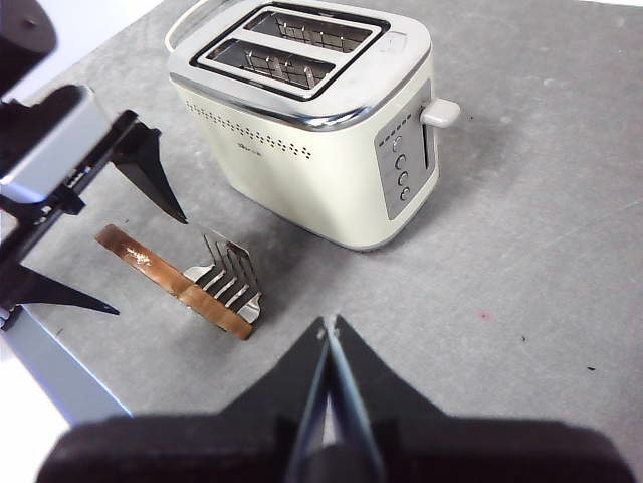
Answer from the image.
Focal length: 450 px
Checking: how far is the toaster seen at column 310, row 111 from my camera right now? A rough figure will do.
about 0.35m

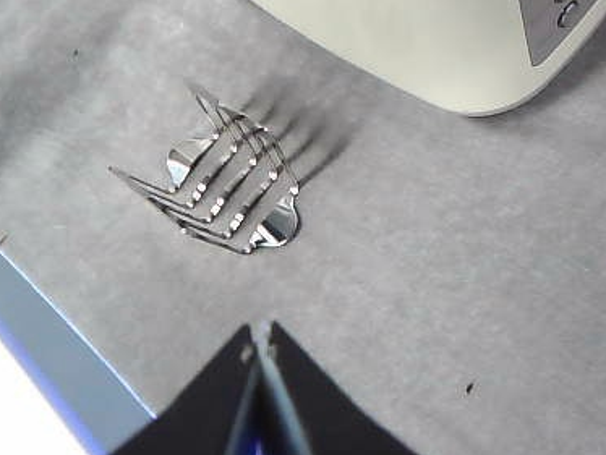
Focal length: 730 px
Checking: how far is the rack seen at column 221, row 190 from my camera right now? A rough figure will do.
about 0.48m

